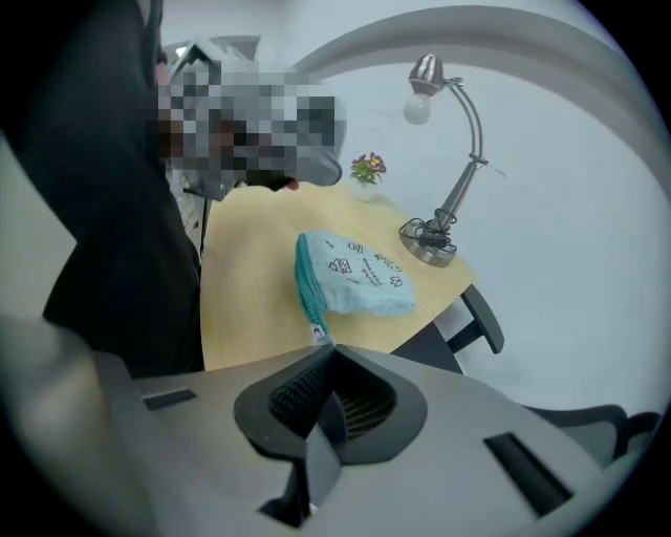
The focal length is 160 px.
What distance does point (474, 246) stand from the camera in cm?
47.7

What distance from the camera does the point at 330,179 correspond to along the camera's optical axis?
0.144 m

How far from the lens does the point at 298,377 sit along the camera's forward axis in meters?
0.066

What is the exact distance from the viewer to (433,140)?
1.499ft

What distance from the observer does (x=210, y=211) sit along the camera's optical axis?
1.159 feet

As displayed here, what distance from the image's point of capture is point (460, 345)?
0.458 m

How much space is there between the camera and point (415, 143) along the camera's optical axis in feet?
1.716

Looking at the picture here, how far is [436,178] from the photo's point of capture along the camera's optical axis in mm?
517

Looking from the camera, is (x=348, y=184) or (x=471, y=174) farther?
(x=348, y=184)

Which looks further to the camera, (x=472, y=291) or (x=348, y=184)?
(x=348, y=184)

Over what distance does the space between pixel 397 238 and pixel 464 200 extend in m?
0.355

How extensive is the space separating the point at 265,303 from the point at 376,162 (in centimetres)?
48.3

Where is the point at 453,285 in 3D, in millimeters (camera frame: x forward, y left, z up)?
(315, -270, -39)

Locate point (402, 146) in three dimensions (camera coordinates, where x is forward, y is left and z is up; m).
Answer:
(0.579, -0.298, 0.553)

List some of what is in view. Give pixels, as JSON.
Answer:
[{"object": "pouch", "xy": [356, 275]}]

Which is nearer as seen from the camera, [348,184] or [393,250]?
[393,250]

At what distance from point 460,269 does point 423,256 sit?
13.9cm

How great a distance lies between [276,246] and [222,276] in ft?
0.375
